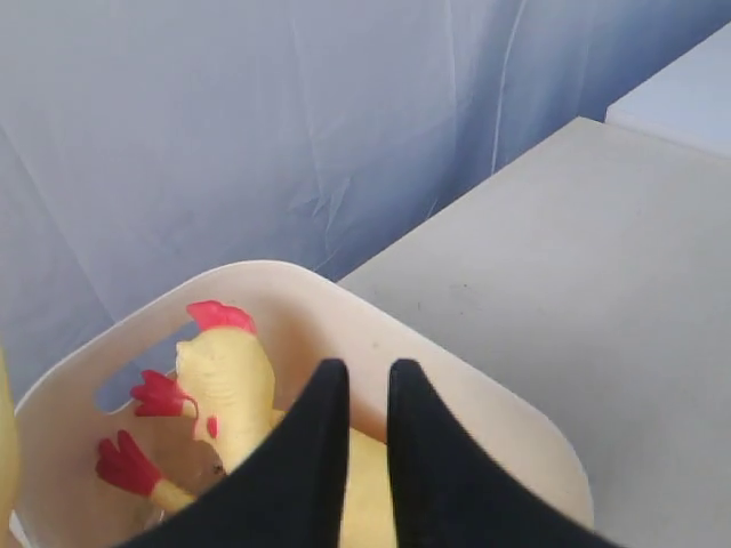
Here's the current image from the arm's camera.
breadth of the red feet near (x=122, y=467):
2.4 centimeters
